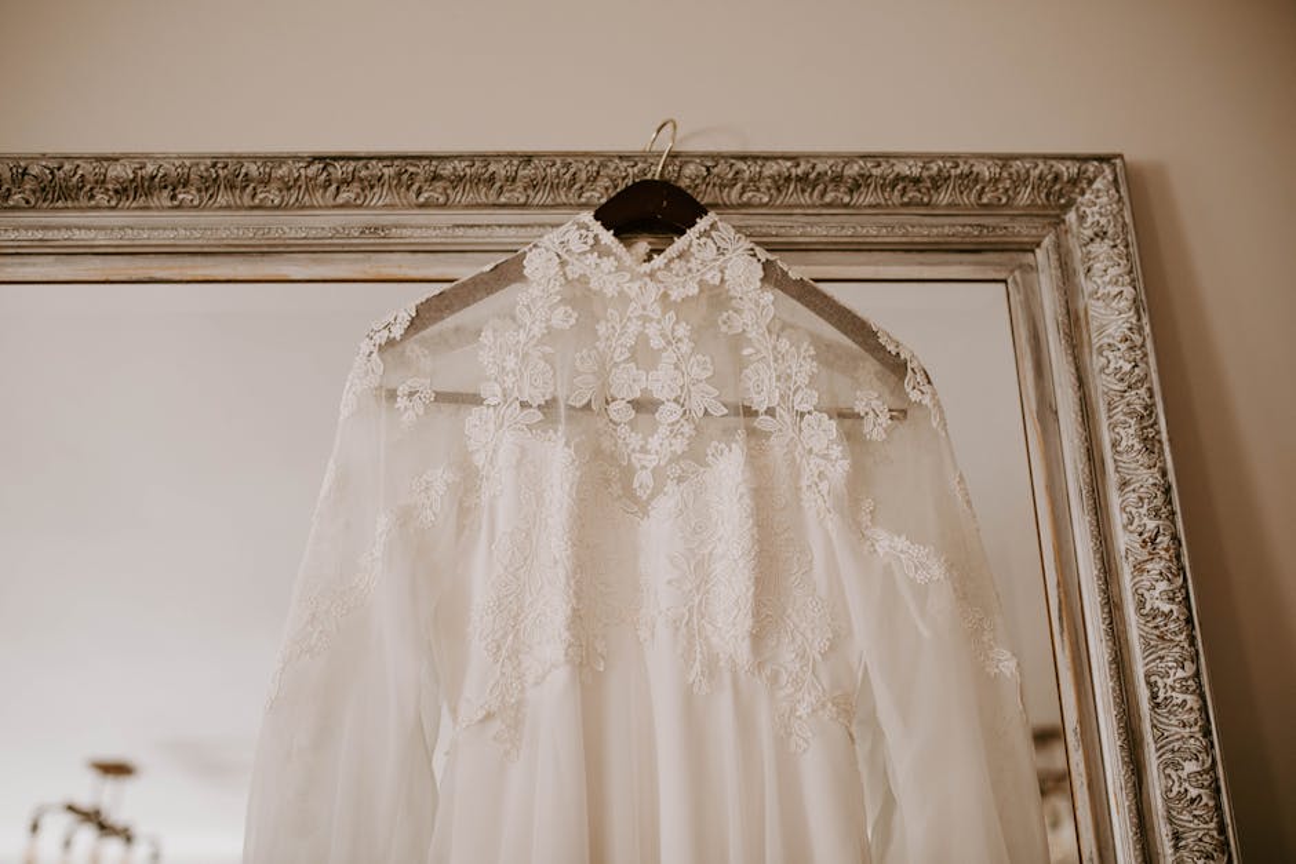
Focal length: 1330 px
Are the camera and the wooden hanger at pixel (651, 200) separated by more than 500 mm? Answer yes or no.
Yes
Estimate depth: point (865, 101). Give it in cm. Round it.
124 cm
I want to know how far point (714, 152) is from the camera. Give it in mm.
1198 mm
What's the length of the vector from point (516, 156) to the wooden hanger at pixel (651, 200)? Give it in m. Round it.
0.18 m
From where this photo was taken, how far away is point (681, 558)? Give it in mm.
955 mm
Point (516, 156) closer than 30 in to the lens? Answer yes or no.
No
